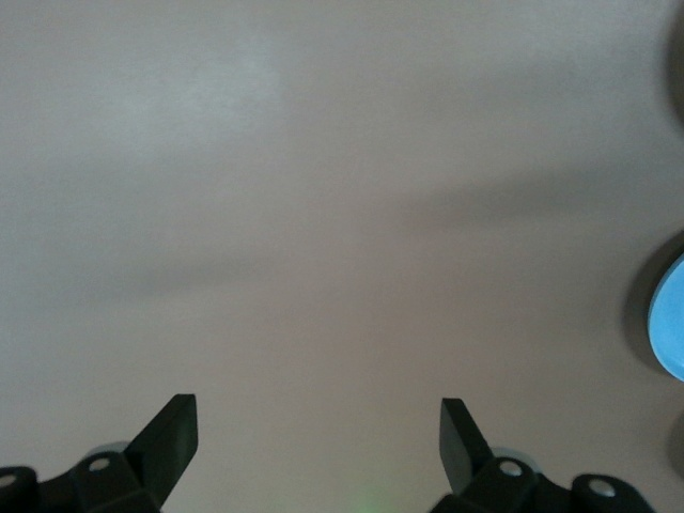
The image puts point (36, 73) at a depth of 381 mm.
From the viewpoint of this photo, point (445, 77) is 364 mm away.
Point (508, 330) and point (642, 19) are 303 mm apart.
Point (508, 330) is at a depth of 447 mm.
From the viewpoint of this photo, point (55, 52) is 375 mm away.
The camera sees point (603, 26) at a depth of 343 mm.
